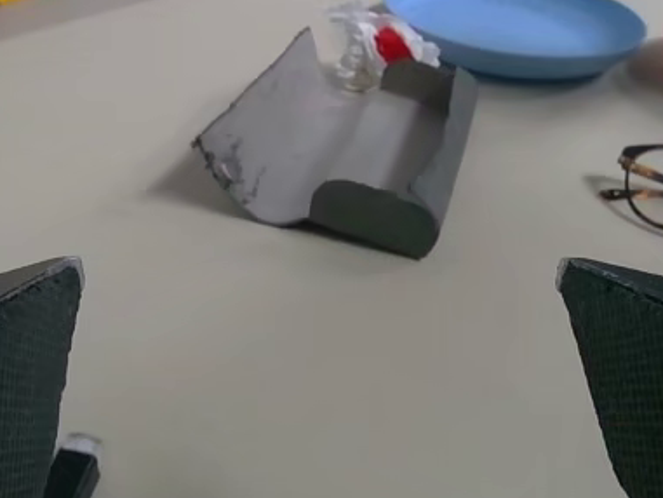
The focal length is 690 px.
Estimate the camera's range to the point at (x=26, y=462). (Unit: metres) Use a full sentence.
In camera coordinates, the point at (x=26, y=462) has a depth of 0.076 m.
how far is it the point at (x=451, y=53) to the point at (x=455, y=275)
(Unit: metres) Use a full sentence.
The straight-line distance between the point at (x=451, y=53) and the point at (x=455, y=275) is 0.226 m.
Tell which is farther away: the point at (x=199, y=140) or the point at (x=397, y=84). Use a full sentence.
Given the point at (x=199, y=140) and the point at (x=397, y=84), the farther one from the lens is the point at (x=397, y=84).
